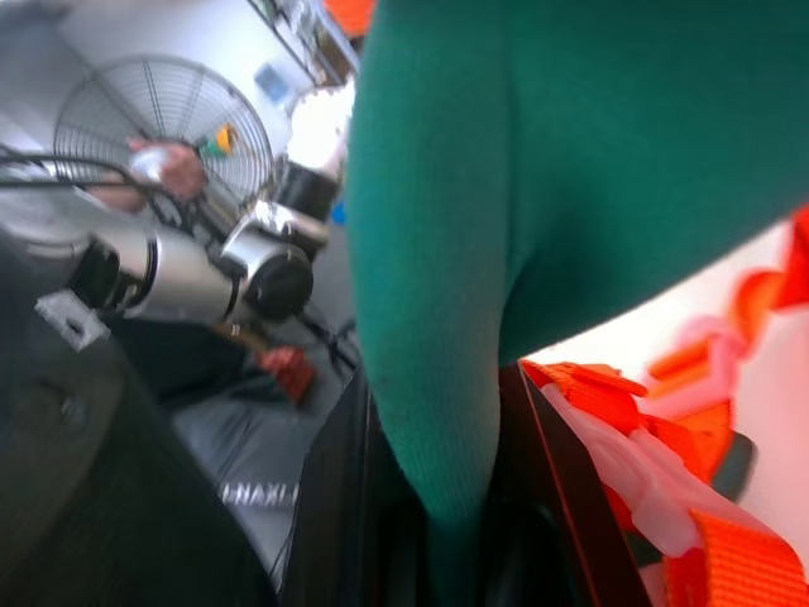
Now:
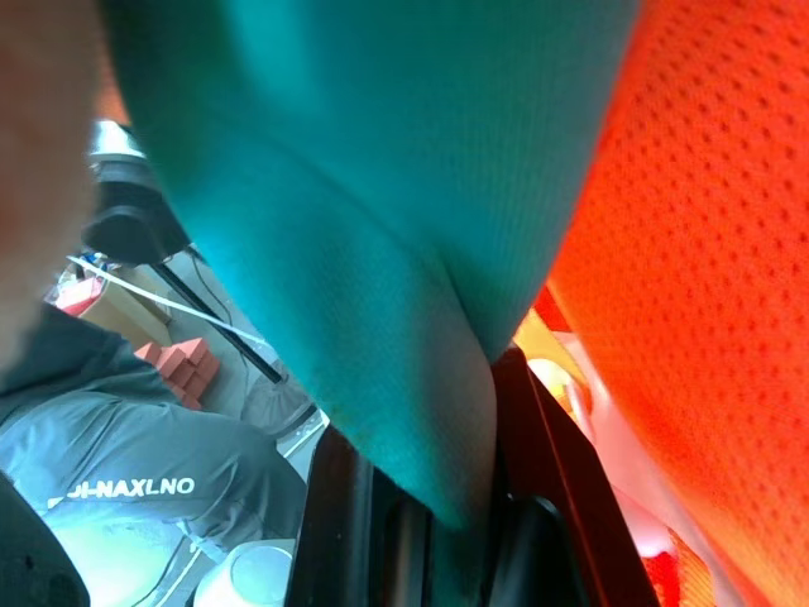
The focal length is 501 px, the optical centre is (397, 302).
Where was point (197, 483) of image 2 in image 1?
hidden
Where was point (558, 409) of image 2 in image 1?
on the gripper
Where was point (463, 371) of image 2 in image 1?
moved
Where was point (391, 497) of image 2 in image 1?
on the gripper
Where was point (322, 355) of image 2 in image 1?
moved
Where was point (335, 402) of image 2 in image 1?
moved
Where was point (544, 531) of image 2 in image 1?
on the gripper
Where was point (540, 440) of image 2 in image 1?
on the gripper
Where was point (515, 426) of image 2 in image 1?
on the gripper
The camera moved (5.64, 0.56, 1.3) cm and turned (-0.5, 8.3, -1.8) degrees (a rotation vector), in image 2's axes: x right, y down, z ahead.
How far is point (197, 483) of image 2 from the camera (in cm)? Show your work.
Same point in image 1: hidden, so can't triangulate
Estimated depth ≈ 60.8 cm
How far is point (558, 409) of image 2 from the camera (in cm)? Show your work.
Same point in image 1: it moves with the camera, so can't triangulate
Estimated depth ≈ 6.7 cm
